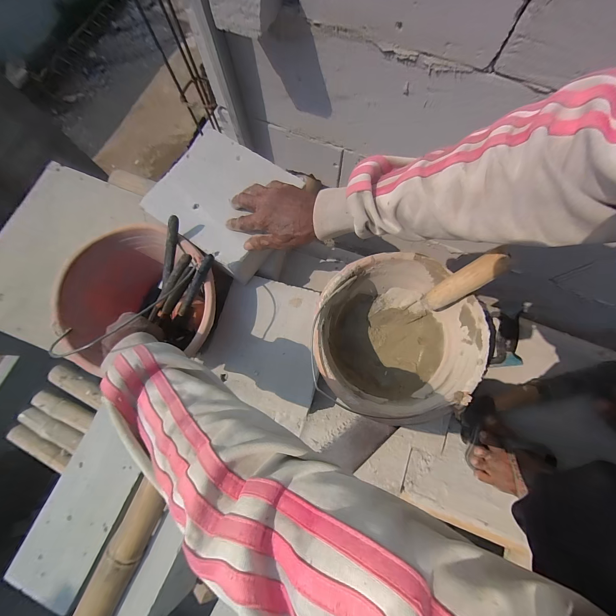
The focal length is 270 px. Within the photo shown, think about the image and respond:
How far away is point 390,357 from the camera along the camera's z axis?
0.52m

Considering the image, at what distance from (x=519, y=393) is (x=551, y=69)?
0.50 meters

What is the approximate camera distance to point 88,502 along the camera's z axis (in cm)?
75.5

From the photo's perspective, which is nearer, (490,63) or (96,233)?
(490,63)

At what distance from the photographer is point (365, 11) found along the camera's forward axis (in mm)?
360

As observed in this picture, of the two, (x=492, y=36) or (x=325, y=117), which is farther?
(x=325, y=117)

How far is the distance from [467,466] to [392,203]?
0.51 m

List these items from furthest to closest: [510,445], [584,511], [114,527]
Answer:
[114,527] > [510,445] > [584,511]

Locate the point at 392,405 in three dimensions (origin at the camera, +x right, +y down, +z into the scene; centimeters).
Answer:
(12.4, 14.4, 39.8)

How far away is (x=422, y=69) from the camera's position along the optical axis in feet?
1.30

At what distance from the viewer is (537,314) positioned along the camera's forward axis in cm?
89.1

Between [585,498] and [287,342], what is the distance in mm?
379

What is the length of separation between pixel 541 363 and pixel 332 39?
68.2 cm

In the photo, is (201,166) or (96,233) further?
(96,233)

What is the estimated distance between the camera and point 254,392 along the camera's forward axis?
459mm

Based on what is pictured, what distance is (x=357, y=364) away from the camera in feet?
1.76

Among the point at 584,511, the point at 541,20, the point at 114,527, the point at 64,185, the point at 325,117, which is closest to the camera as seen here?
the point at 584,511

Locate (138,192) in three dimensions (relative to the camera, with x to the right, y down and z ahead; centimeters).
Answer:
(-41.0, -28.0, 65.3)

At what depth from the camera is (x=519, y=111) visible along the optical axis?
0.810 ft

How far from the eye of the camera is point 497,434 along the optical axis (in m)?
0.49

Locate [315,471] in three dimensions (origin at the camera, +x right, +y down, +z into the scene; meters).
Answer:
(0.005, 0.108, 0.179)

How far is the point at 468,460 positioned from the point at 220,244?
59.1 cm

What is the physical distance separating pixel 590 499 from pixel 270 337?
40.7cm
